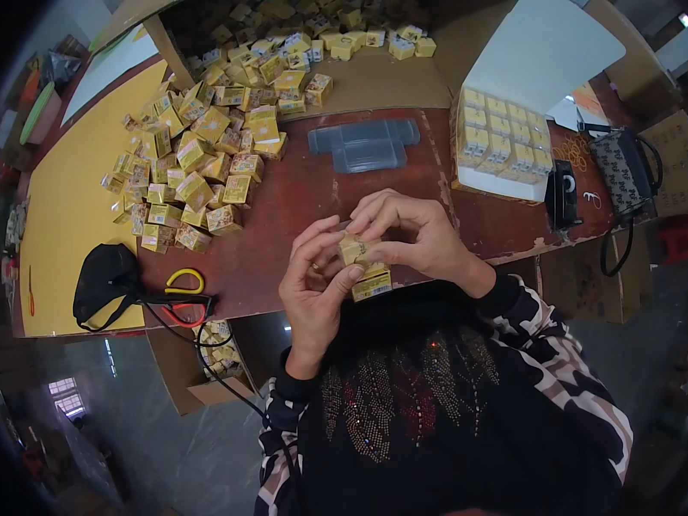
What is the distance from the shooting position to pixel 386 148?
0.429 metres

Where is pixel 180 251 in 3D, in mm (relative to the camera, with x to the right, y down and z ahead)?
(-315, -13, 437)

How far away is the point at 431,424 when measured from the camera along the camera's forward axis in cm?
19.8

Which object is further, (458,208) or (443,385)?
(458,208)

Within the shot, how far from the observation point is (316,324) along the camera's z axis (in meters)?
0.267

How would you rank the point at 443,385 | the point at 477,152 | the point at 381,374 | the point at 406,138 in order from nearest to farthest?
the point at 443,385 → the point at 381,374 → the point at 477,152 → the point at 406,138

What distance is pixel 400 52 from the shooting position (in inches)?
17.68

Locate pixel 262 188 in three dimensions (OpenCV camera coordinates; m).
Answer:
(-0.149, -0.125, 0.451)

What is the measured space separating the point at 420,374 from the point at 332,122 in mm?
450

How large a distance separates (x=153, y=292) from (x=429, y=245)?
0.500m

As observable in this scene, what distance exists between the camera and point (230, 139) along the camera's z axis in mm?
380

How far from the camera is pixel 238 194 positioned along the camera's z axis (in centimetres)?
41.2

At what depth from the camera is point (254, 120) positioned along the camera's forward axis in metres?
0.367

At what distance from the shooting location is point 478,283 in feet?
0.895

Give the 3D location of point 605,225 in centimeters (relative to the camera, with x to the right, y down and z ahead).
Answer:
(68.2, -8.8, 43.0)

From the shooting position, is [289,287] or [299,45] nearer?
[289,287]

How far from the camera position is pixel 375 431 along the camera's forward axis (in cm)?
21.2

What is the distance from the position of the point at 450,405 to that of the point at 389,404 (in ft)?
0.201

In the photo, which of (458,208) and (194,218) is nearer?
(194,218)

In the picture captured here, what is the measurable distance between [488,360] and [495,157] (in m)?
0.349

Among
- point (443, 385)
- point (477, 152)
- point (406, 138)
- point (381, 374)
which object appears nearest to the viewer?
point (443, 385)

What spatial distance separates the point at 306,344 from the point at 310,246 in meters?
0.110

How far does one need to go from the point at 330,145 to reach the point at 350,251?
251 millimetres
